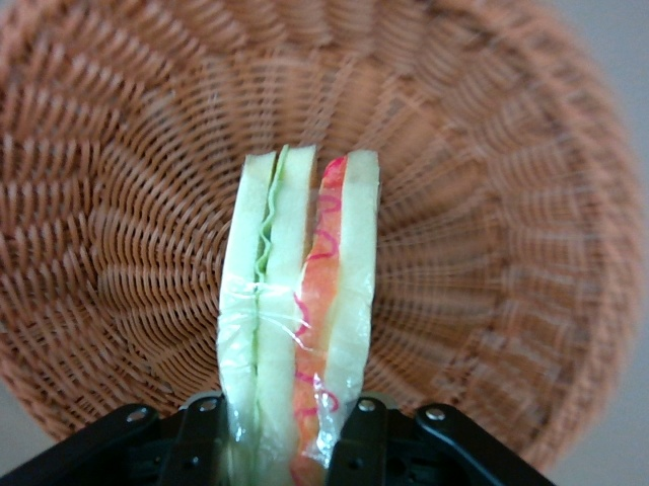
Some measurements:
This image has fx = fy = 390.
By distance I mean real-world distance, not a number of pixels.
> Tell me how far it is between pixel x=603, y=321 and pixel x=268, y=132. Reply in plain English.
The direct distance between pixel x=603, y=321 and pixel x=268, y=132 works out to 16.3 cm.
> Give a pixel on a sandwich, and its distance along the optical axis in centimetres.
x=299, y=315, 12.2 cm
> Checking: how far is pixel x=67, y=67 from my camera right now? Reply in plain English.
The estimated depth of pixel x=67, y=67 from the camera is 15.9 cm.
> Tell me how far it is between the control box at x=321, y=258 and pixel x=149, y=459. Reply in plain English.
I can't spot any control box.
